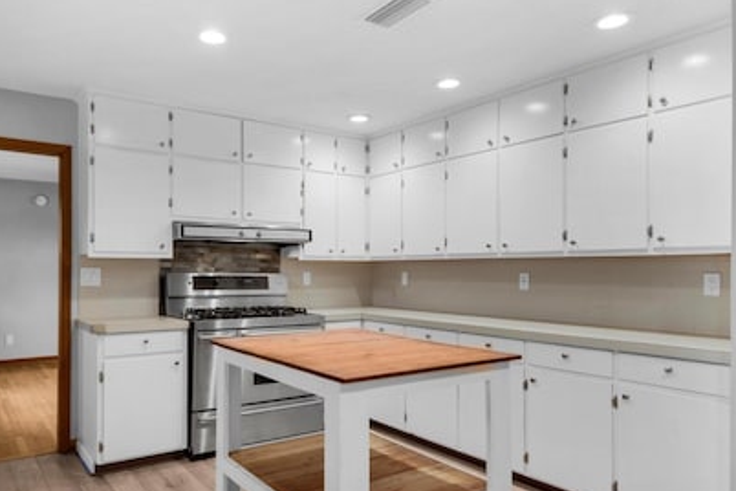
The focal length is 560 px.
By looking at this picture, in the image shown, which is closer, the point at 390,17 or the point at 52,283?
the point at 390,17

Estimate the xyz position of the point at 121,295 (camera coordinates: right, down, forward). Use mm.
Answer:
(-1803, 367, 3981)

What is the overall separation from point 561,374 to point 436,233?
57.4 inches

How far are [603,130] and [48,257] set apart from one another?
6331 mm

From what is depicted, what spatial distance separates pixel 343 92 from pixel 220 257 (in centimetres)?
165

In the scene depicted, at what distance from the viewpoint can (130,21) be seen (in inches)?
103

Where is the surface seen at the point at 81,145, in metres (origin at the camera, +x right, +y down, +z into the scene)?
(-1.96, -0.68, 3.71)

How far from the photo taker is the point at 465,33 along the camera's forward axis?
2871 millimetres

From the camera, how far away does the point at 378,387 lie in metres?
2.02

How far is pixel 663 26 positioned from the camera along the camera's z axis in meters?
2.82

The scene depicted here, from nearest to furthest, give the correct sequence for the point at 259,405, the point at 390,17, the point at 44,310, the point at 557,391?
the point at 390,17
the point at 557,391
the point at 259,405
the point at 44,310

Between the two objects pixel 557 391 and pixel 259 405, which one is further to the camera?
pixel 259 405

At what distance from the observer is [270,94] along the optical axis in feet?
12.4

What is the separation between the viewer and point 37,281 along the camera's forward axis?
260 inches

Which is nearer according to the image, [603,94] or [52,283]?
[603,94]

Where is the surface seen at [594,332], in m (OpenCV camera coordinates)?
(1.24, 0.48, 3.21)

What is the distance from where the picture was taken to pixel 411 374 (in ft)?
6.75

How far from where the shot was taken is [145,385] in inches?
138

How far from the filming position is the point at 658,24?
2.80m

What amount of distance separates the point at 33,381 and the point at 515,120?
5.40 meters

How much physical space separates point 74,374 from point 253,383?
1.26 m

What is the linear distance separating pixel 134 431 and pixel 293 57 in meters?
2.48

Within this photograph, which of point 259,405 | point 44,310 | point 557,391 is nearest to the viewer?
point 557,391
